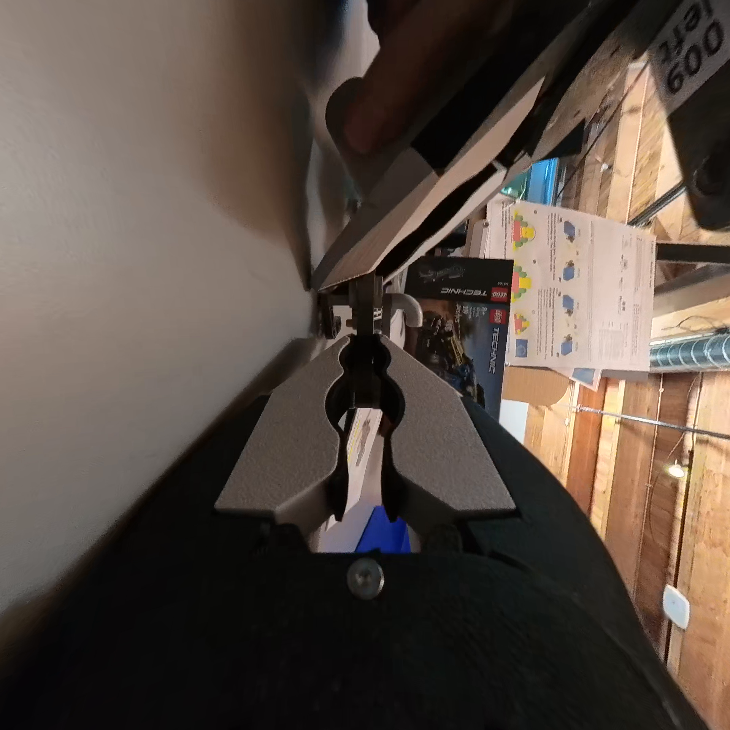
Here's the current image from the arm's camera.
the lego box at 458,316 to the printed sheet at 573,284 dist: 30.1 cm
the assembly at 365,312/the printed sheet at 573,284 farther from lens: the printed sheet
the spot at 703,392 → the blue bin at 381,533 length: 388.9 cm
true distance the spot at 203,667 to the assembly at 365,312: 11.9 cm
distant one of the spot at 512,149, the blue bin at 381,533: the blue bin at 381,533
depth at the lego box at 458,316: 40.0 cm
more remote of the spot at 330,353 and the spot at 703,392: the spot at 703,392
